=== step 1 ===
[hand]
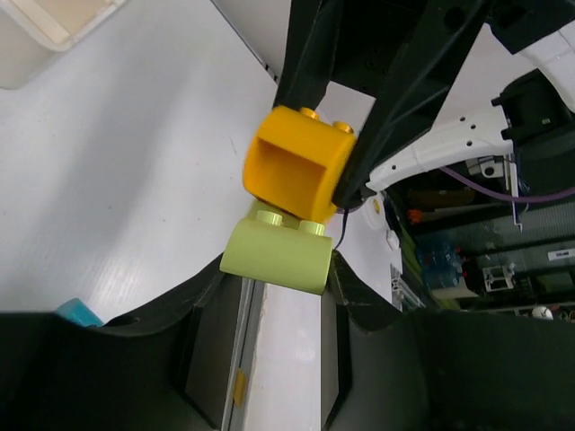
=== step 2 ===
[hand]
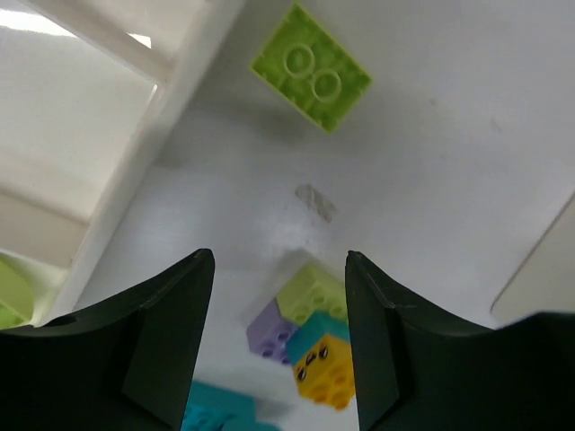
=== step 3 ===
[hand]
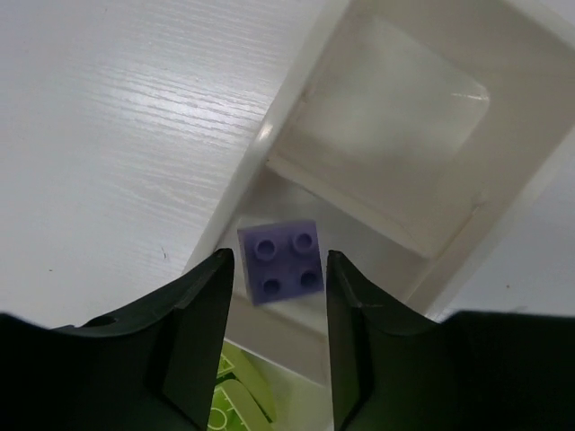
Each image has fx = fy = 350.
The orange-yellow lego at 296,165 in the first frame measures 38 mm across.
